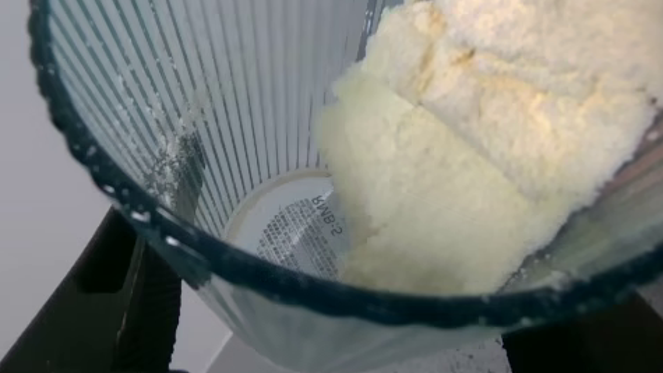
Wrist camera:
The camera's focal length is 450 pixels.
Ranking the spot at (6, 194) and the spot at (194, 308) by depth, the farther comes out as the spot at (194, 308).
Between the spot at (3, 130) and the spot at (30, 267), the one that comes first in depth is the spot at (3, 130).
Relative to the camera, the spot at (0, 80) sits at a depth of 15.4 in.
